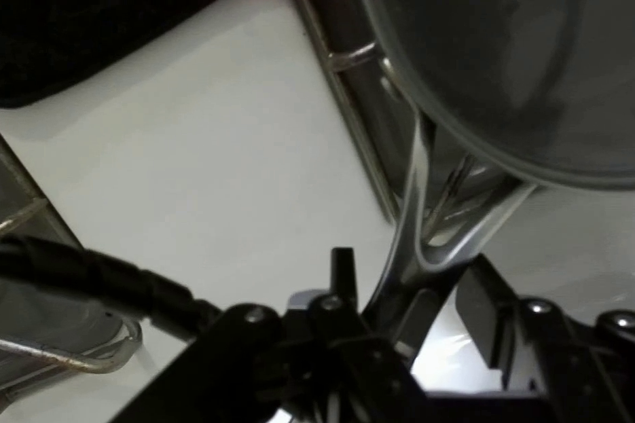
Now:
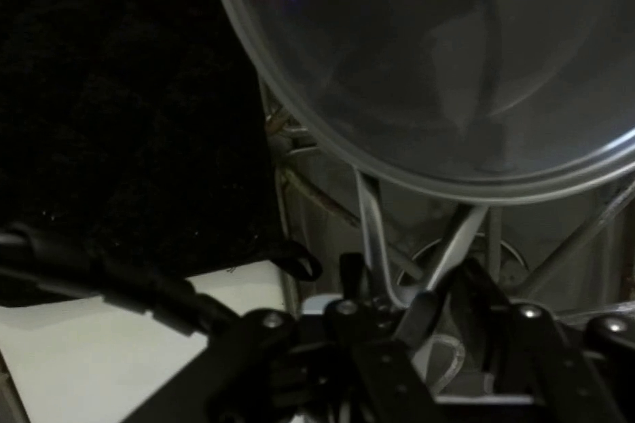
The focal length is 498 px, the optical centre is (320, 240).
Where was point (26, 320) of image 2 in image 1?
[39, 127]
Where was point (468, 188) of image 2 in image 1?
moved
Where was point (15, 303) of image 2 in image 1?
[17, 101]
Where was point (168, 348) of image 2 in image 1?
[195, 127]
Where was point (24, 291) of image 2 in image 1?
[18, 80]
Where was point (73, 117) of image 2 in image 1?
out of view
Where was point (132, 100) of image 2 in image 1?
out of view
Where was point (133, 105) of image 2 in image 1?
out of view
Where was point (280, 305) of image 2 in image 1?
[303, 35]
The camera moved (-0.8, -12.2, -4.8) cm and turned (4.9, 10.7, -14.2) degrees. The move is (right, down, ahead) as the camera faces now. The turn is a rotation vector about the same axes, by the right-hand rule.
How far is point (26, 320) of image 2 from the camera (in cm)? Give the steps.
Same point in image 1: (39, 127)
Lens distortion: small
With the camera's turn undone = (39, 127) rotated by (-4.9, -10.7, 14.2) degrees = (-53, 75)
Disparity in y = 75 - 320 = -245 px
Pixels from centre = 75 - 240 = -165 px
Depth = (focal length * move down - pixels from centre * move ahead) / disparity = (498 * (-12.2) - (-165) * (-4.8)) / (-245) = (-6075.6 - 792) / (-245) = -6867.6 / (-245) = 28.0 cm
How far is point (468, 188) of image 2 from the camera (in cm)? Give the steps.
Same point in image 1: it moved, so can't triangulate
Depth: about 16.3 cm
